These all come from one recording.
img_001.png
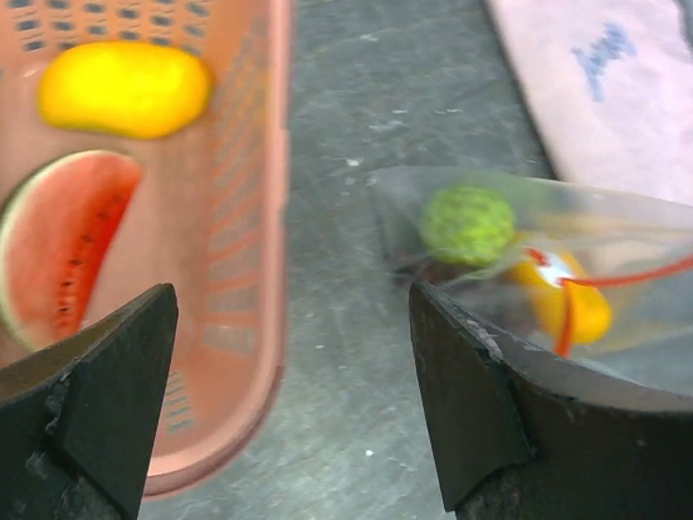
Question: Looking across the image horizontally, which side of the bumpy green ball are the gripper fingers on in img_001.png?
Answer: Left.

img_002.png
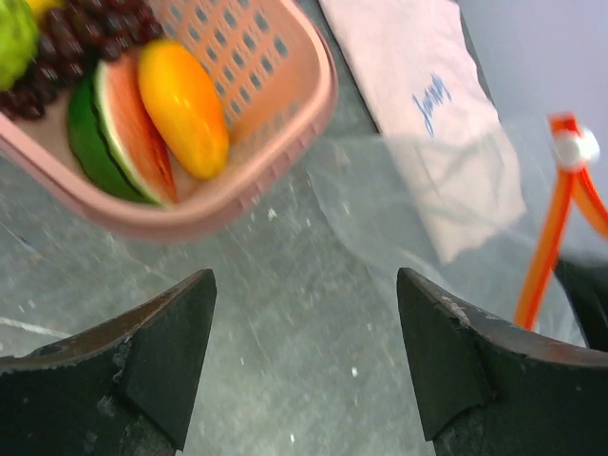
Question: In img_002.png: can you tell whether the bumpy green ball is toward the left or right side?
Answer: Left.

